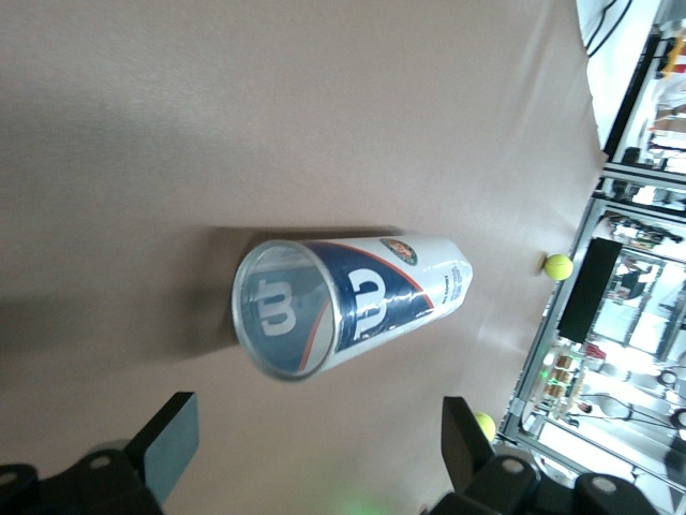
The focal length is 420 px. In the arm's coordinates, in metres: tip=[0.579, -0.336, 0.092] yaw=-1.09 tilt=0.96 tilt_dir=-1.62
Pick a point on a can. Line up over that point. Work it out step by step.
Can: pixel (379, 292)
Where the gripper would land: (181, 324)
Gap right in the image ≈ 0.087 m
Gap up in the image ≈ 0.002 m
Image right, in the arm's axes = (cos(yaw), sin(yaw)) = (cos(-1.09), sin(-1.09)) = (0.462, -0.887)
Image up, in the arm's axes = (-sin(yaw), cos(yaw)) = (0.887, 0.462)
Move = gap right · image right + gap up · image up = 0.087 · (0.462, -0.887) + 0.002 · (0.887, 0.462) = (0.042, -0.076) m
Goal = tip + move = (0.579, -0.336) + (0.042, -0.076) = (0.621, -0.412) m
Distance to move = √(0.042² + (-0.076)²) = 0.087 m
Already lined up (within 0.02 m)? 0.087 ≥ 0.02, so no
